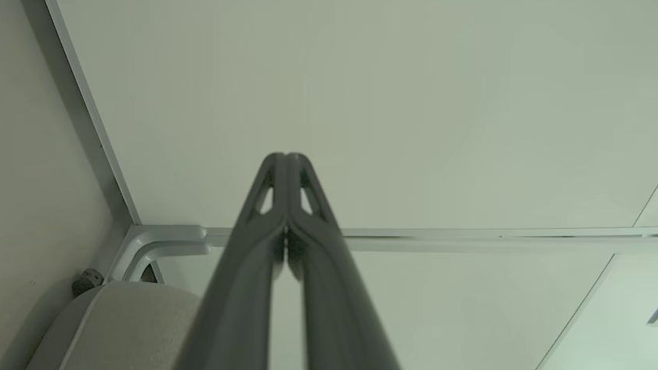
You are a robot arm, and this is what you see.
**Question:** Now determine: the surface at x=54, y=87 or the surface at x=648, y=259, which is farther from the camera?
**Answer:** The surface at x=648, y=259.

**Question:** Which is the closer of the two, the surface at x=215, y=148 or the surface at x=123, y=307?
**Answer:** The surface at x=123, y=307.

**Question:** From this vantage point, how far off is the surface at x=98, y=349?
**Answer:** About 584 mm.

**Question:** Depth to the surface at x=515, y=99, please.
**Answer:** About 687 mm.

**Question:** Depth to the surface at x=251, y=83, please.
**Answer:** About 657 mm.

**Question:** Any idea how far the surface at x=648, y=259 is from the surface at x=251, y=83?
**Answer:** About 1008 mm.

